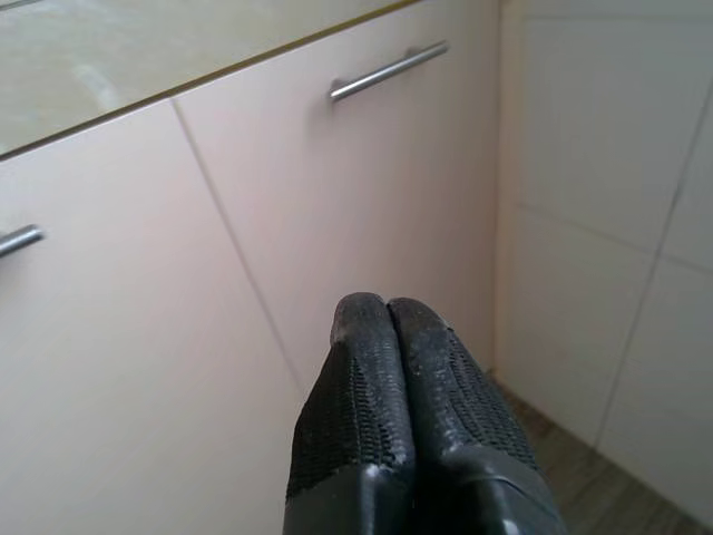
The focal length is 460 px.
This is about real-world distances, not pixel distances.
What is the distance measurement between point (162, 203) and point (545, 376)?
29.52 inches

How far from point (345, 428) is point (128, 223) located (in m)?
0.35

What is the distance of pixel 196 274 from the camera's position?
41.4cm

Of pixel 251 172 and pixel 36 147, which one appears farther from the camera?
pixel 251 172

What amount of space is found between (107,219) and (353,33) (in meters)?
0.26

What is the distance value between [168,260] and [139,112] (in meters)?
0.12

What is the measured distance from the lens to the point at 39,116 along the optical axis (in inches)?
11.18

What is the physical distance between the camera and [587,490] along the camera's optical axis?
794 mm

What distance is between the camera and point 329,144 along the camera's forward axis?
1.454ft

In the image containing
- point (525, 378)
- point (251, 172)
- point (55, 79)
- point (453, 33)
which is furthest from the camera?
point (525, 378)

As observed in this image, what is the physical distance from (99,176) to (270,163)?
0.459ft

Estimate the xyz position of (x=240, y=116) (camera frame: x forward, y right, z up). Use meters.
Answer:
(0.374, -0.099, 0.123)

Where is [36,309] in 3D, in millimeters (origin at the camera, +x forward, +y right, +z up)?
(334, -239, -32)

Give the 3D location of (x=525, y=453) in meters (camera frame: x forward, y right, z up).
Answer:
(0.058, 0.021, -0.024)

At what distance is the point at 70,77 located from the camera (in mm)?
285

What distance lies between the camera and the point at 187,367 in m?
0.46

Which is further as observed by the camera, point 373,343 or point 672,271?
point 672,271

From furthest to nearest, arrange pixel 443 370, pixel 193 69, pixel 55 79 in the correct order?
pixel 193 69
pixel 55 79
pixel 443 370

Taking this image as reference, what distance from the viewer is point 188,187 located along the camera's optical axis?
0.37 meters

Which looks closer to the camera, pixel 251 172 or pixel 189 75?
pixel 189 75

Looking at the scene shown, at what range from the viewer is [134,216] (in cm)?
35.3

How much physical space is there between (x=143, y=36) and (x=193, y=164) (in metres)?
0.10

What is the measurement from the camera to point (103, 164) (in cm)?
32.2
